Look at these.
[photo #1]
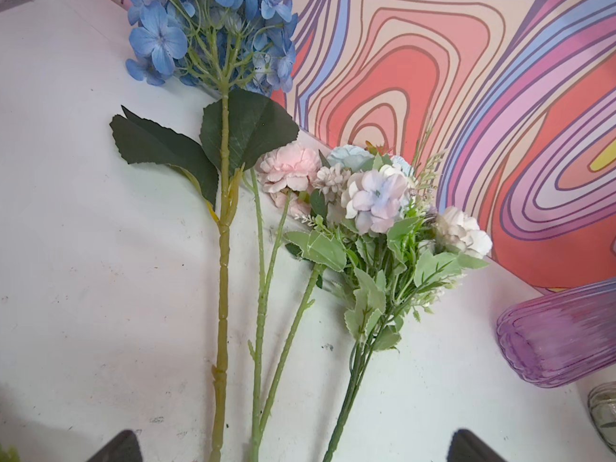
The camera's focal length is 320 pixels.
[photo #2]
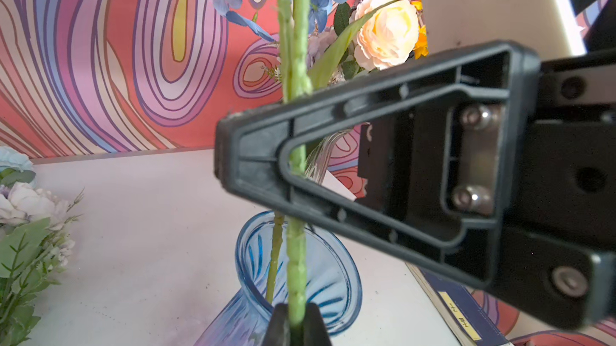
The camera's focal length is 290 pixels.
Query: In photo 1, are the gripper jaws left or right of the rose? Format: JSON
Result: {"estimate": "left"}
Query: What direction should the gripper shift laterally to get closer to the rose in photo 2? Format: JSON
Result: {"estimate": "left"}
